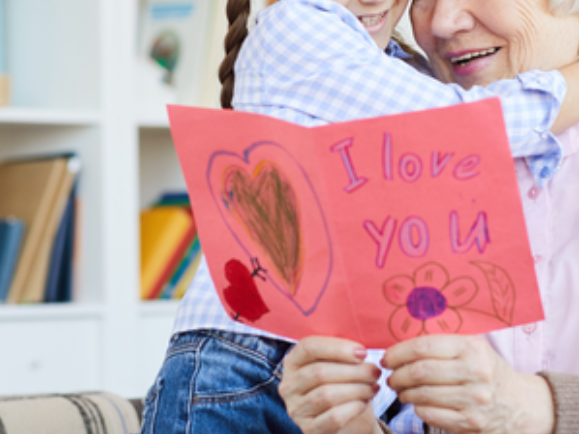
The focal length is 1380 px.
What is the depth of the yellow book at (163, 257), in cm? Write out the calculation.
Edges: (154, 205), (154, 298)
Actual span ≈ 23.2 cm
Apparent span = 298 − 205 = 93 px
Depth = focal length × actual span / apparent span = 1380 × 23.2 / 93 = 344.3 cm
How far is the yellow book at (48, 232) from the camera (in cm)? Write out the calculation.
Edges: (78, 157), (21, 303)
Actual span ≈ 36.8 cm
Apparent span = √((78 − 21)² + (303 − 157)²) = 157 px
Depth = focal length × actual span / apparent span = 1380 × 36.8 / 157 = 323.5 cm
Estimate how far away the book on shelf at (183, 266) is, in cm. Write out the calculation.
Edges: (199, 240), (162, 299)
Actual span ≈ 17.7 cm
Apparent span = √((199 − 162)² + (299 − 240)²) = 70 px
Depth = focal length × actual span / apparent span = 1380 × 17.7 / 70 = 348.9 cm
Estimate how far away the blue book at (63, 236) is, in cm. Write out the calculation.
Edges: (78, 179), (56, 302)
Actual span ≈ 29.7 cm
Apparent span = √((78 − 56)² + (302 − 179)²) = 125 px
Depth = focal length × actual span / apparent span = 1380 × 29.7 / 125 = 327.9 cm
